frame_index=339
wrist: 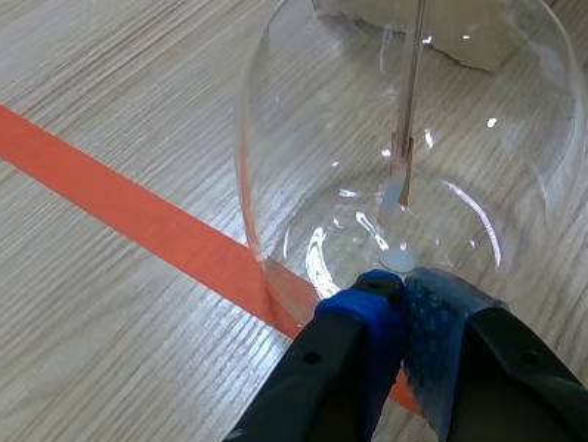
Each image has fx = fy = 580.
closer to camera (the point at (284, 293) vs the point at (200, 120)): point at (284, 293)
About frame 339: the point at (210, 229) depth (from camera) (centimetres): 21.1
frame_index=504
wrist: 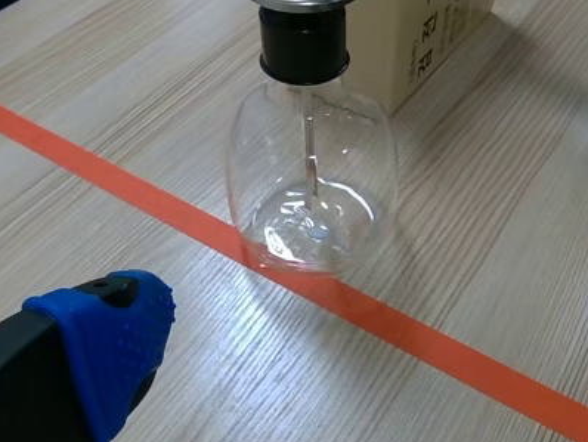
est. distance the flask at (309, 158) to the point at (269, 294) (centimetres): 8.4
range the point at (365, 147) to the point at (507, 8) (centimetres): 29.3
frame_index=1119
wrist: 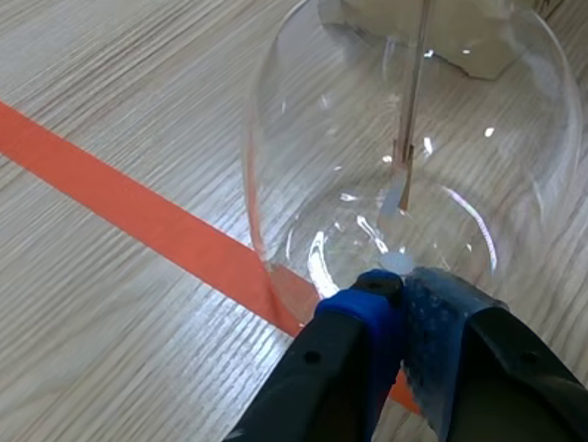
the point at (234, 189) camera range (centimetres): 22.9
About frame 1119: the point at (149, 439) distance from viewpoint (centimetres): 17.1
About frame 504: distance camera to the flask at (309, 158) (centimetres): 28.5
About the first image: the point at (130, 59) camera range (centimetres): 27.4
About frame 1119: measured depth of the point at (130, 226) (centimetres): 22.1
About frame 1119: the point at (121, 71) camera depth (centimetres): 27.7
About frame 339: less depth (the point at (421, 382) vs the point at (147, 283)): point at (421, 382)
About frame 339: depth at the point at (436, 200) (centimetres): 19.8
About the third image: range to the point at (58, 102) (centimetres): 26.7
